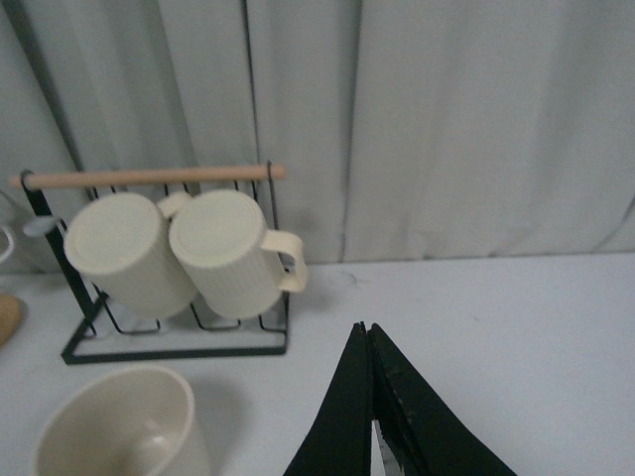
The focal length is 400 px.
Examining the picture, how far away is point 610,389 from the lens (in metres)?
0.359

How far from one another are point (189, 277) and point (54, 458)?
0.472ft

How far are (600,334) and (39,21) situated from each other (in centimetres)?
62.6

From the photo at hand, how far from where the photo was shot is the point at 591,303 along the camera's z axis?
0.455 meters

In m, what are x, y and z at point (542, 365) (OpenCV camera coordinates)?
(0.219, 0.120, 0.383)

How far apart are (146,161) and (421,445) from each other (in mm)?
415

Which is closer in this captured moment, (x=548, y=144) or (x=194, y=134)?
(x=194, y=134)

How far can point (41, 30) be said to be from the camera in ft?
1.163

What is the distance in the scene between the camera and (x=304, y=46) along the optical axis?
0.349 metres

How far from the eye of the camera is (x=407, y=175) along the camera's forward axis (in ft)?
1.417

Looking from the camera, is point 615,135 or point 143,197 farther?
point 615,135

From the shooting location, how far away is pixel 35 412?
350 mm

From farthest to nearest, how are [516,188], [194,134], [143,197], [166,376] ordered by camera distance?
[516,188], [194,134], [143,197], [166,376]

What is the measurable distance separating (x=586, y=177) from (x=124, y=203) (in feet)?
1.570

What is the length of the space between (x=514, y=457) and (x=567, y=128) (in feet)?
1.060

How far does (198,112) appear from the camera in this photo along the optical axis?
14.76 inches

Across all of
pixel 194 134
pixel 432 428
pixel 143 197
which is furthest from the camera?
pixel 194 134

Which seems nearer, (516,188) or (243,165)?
(243,165)

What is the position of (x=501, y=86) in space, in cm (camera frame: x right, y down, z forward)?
(17.8, -15.2, 38.0)

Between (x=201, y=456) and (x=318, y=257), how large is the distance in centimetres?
28.7

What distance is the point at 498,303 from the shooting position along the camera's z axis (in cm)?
45.7

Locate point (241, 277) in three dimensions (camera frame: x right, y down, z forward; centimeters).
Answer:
(-6.0, 2.7, 31.1)

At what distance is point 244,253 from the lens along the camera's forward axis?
0.293 metres
